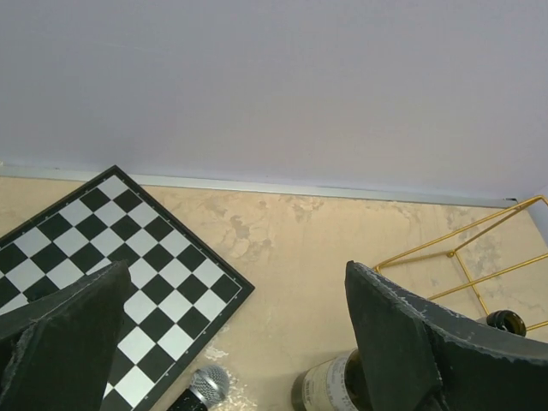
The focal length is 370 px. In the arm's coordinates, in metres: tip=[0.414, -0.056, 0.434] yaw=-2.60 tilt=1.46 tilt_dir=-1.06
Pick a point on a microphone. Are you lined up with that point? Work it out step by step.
Microphone: pixel (206, 391)
Where the gripper would land, going straight down: (173, 405)
Gap right in the image ≈ 0.036 m
Gap up in the image ≈ 0.011 m
Image right, in the arm's axes = (cos(yaw), sin(yaw)) = (cos(-2.60), sin(-2.60)) = (-0.857, -0.516)
Image up, in the arm's axes = (-sin(yaw), cos(yaw)) = (0.516, -0.857)
Move = gap right × image right + gap up × image up = 0.036 × (-0.857, -0.516) + 0.011 × (0.516, -0.857) = (-0.025, -0.028) m
New position = tip + move = (0.414, -0.056) + (-0.025, -0.028) = (0.389, -0.084) m
Distance to move = √((-0.025)² + (-0.028)²) = 0.038 m
Lined up (within 0.02 m)? 0.038 ≥ 0.02, so no
